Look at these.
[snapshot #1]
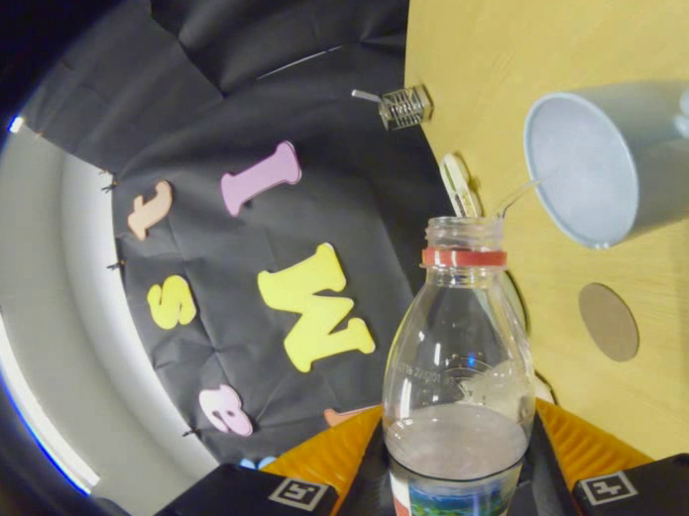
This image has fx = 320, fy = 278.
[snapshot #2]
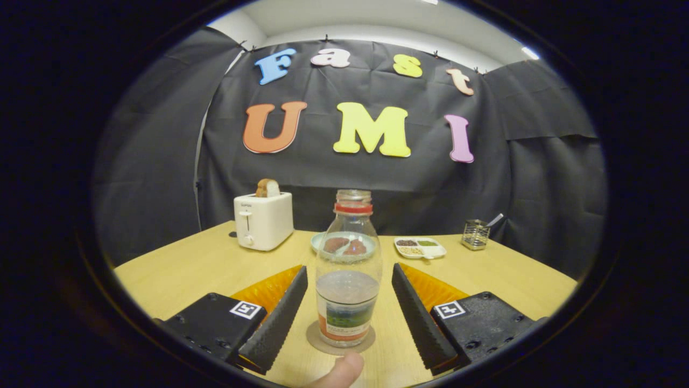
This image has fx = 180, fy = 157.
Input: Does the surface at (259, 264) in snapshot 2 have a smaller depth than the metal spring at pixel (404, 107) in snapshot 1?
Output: yes
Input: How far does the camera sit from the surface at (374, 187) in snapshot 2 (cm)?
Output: roughly 72.8 centimetres
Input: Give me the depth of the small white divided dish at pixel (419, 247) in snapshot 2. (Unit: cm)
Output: roughly 52.3 centimetres
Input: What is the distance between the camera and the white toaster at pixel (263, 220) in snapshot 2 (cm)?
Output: roughly 41.4 centimetres
